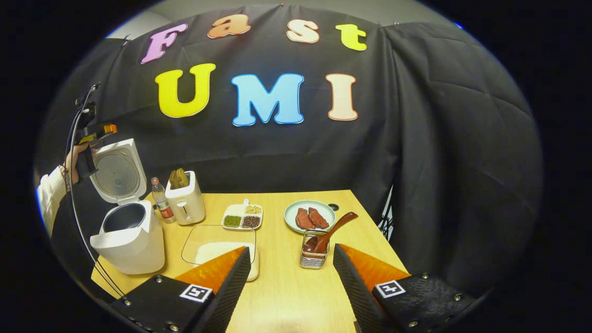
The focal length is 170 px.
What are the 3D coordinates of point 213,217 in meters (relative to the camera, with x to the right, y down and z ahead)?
(-0.334, 0.230, 0.602)

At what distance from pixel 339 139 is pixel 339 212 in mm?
419

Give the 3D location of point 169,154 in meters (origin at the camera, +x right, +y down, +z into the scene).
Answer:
(-0.650, -0.086, 0.705)

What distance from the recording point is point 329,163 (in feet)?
2.95

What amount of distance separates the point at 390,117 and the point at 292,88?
0.55 metres

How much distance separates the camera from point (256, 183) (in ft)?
2.88

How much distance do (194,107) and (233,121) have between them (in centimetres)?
22.0

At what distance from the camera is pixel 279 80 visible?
2.350 feet

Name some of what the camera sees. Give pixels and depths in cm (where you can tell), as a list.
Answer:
- small bottle [160,201]: 47.3 cm
- brown wooden spoon [329,232]: 40.4 cm
- white toaster [185,201]: 49.5 cm
- white rice cooker [129,241]
- wire chopstick holder [312,257]
- wooden table [288,307]

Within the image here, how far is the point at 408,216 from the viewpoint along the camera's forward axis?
0.74 m

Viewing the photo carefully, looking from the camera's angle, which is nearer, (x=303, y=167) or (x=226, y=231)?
(x=226, y=231)

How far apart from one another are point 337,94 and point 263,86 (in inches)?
14.47

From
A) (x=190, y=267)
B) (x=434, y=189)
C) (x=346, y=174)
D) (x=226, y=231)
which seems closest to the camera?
(x=190, y=267)

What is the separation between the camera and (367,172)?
35.39 inches

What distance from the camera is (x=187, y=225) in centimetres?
53.2

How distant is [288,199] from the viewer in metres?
0.76

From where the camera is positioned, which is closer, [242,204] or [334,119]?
[242,204]

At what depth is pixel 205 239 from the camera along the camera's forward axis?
1.575 ft
